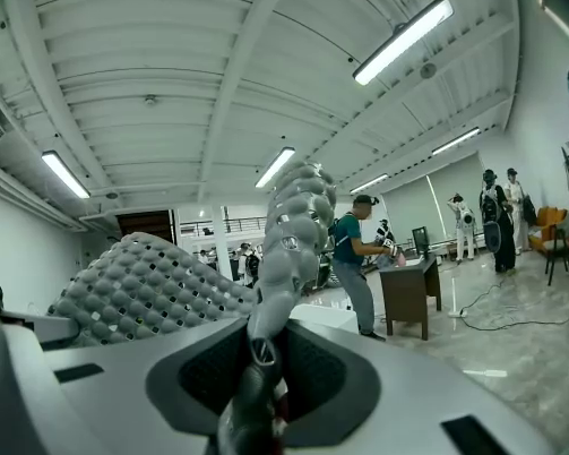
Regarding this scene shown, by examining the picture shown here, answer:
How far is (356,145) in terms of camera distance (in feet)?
10.164

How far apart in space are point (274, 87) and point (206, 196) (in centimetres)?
282.7

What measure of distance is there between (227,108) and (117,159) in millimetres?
1804

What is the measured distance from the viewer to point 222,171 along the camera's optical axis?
2976 mm

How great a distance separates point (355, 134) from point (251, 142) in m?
1.602

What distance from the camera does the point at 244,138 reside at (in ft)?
7.538

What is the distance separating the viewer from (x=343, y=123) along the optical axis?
2420 mm

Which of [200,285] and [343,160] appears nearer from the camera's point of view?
[200,285]

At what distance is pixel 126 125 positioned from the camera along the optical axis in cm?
128.5

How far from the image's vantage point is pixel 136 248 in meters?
0.227

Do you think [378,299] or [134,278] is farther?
[378,299]

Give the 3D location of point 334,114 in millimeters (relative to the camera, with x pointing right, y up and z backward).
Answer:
(741, 1606, -2193)

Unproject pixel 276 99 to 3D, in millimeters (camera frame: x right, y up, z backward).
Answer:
(-58, 1502, -1739)

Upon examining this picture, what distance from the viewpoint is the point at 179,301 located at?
8.90 inches

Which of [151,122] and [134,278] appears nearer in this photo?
[134,278]

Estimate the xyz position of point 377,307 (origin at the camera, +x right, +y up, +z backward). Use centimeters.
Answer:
(156.8, -129.9, -253.4)

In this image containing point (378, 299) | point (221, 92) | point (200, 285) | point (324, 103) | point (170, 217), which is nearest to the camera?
point (200, 285)

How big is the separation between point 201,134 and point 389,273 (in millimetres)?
2806

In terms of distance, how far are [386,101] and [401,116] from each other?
773 millimetres

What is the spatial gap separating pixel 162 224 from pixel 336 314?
14.095ft

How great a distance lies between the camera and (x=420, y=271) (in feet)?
4.597

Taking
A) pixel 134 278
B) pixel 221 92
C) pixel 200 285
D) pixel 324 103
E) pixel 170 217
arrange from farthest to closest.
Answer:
pixel 170 217, pixel 324 103, pixel 221 92, pixel 200 285, pixel 134 278

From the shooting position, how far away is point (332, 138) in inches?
106.44
